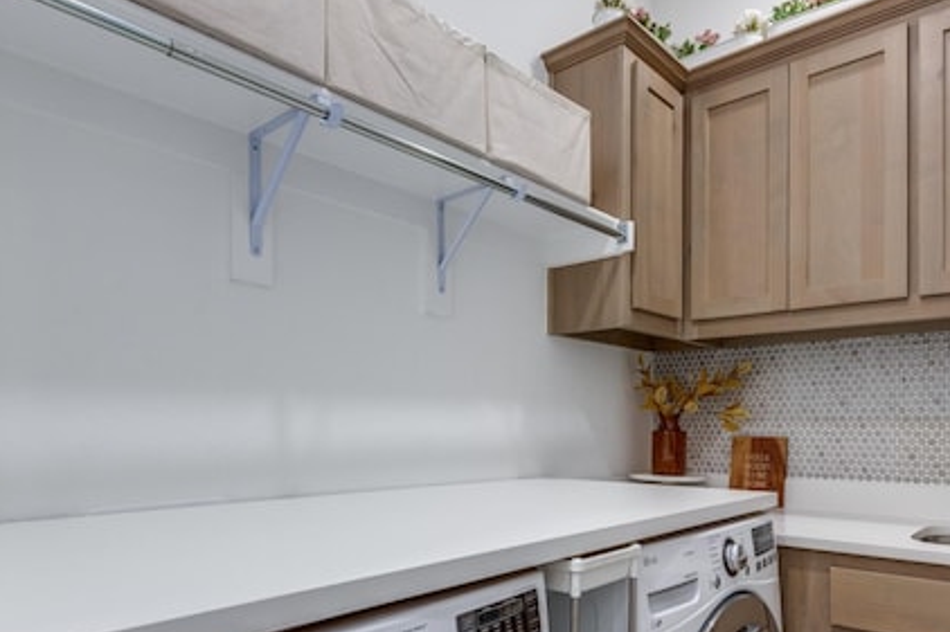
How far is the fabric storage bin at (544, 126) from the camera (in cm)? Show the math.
Edges: (487, 52), (588, 201)
Real size: about 43.5 cm
Apparent size = sqrt((588 - 487)^2 + (201 - 52)^2) = 180 px
Focal length: about 670 px
Depth = focal length * real size / apparent size = 670 * 43.5 / 180 = 161.9 cm
